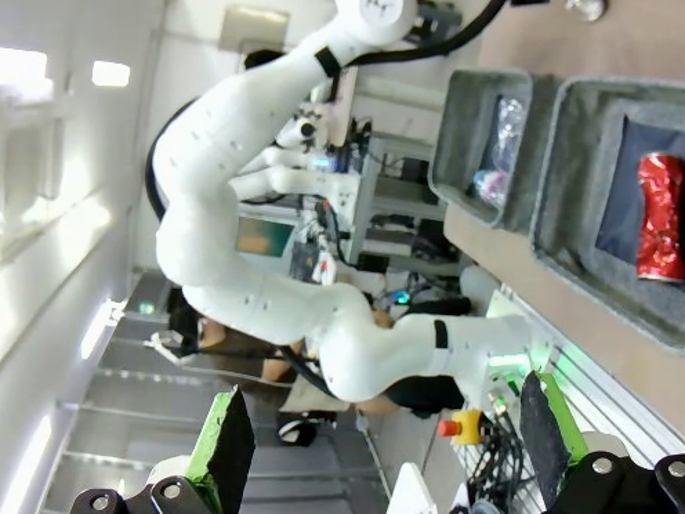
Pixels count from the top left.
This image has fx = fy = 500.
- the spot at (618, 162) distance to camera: 0.52 meters.
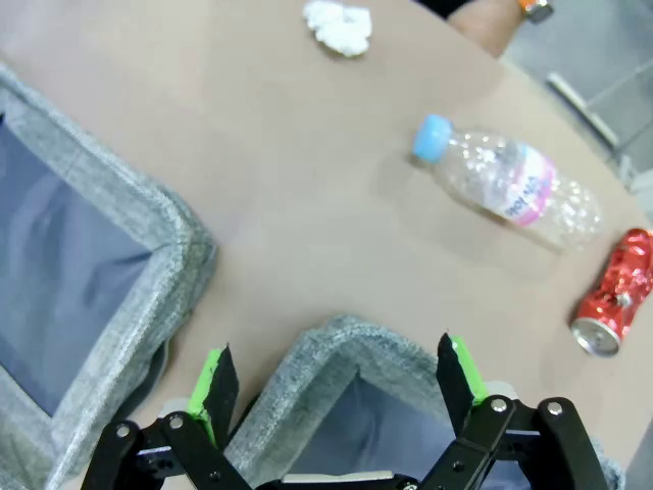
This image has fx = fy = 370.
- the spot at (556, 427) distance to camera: 0.08 meters.
